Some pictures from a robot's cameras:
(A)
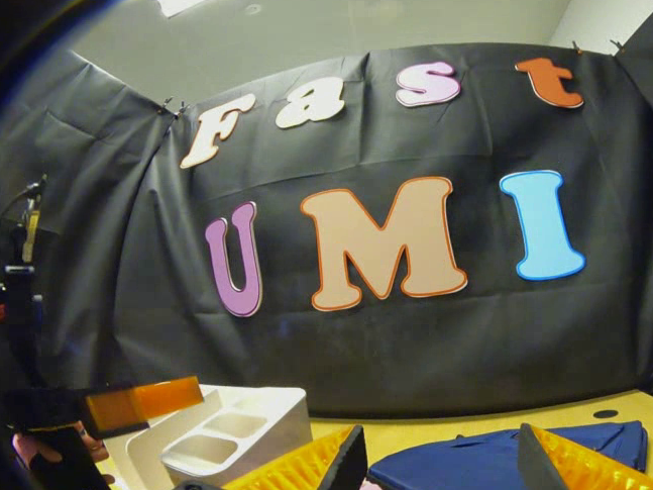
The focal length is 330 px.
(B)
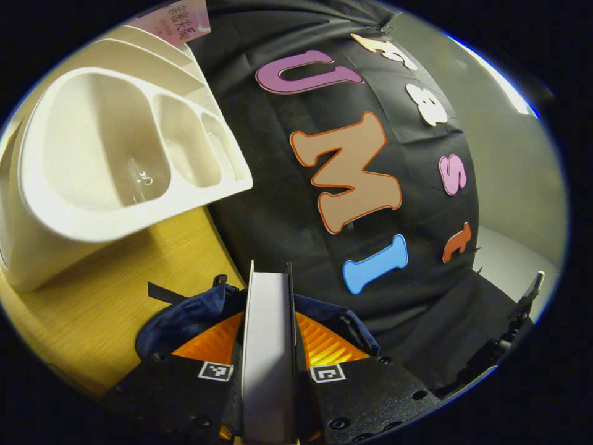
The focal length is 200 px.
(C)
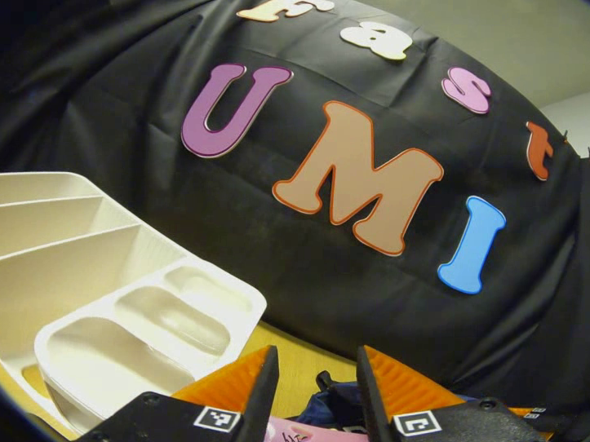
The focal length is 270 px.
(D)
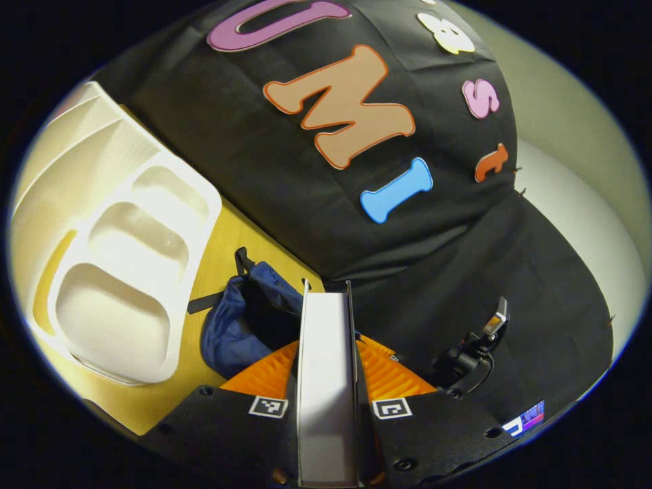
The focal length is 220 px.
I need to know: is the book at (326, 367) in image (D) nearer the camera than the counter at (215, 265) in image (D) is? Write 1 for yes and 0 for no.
1
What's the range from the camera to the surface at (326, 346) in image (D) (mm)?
~120 millimetres
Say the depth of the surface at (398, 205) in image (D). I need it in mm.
~720 millimetres
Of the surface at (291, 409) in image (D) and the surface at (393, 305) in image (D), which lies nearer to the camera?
the surface at (291, 409) in image (D)
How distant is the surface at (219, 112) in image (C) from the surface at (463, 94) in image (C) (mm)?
~704 millimetres
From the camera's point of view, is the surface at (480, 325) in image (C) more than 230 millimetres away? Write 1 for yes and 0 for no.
1
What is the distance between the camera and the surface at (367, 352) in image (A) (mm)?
~763 millimetres
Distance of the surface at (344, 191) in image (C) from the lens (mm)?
~571 millimetres
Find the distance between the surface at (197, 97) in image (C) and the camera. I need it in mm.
~603 millimetres
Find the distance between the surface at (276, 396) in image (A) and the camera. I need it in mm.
~403 millimetres
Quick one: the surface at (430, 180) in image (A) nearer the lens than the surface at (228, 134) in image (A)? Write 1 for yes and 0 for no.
1
